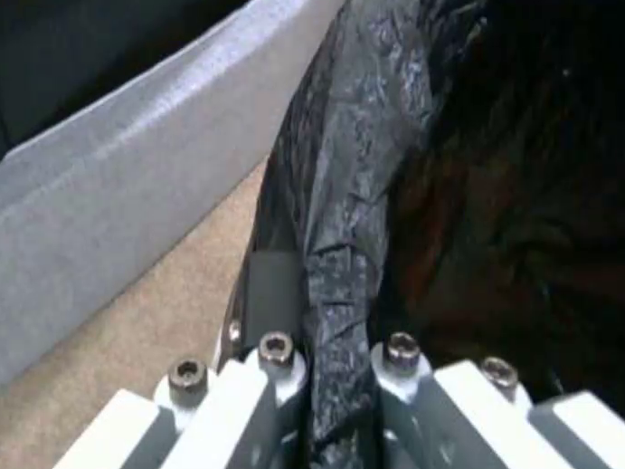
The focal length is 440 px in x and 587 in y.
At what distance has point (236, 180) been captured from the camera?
2.082 feet

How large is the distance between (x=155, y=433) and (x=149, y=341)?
1.517 feet

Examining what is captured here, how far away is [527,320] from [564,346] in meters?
0.020

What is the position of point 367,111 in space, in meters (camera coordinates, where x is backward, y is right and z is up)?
(-0.112, 0.013, 0.023)

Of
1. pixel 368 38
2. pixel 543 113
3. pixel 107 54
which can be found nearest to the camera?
pixel 368 38

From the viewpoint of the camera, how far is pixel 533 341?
0.789ft

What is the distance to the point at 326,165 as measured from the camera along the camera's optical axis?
0.107 meters

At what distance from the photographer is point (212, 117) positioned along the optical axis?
1.678 ft

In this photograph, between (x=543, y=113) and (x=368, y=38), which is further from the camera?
(x=543, y=113)

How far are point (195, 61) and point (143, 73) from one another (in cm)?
6.2

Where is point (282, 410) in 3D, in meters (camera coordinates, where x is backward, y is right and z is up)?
(-0.090, -0.006, -0.027)

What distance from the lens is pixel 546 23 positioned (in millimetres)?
180

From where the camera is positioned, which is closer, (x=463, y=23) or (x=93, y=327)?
(x=463, y=23)

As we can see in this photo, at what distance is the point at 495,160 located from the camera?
0.704 feet

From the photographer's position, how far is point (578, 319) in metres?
0.236

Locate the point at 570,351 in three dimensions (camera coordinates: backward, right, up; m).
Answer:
(-0.238, 0.132, -0.045)

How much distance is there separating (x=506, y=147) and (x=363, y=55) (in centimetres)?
12.3

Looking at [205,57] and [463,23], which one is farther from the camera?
[205,57]

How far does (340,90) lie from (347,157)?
14 millimetres

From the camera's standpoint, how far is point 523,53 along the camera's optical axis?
7.25 inches

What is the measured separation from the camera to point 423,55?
0.398 feet

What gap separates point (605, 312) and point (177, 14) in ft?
1.337

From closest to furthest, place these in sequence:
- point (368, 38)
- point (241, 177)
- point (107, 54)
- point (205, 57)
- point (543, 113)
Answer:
point (368, 38) → point (543, 113) → point (107, 54) → point (205, 57) → point (241, 177)
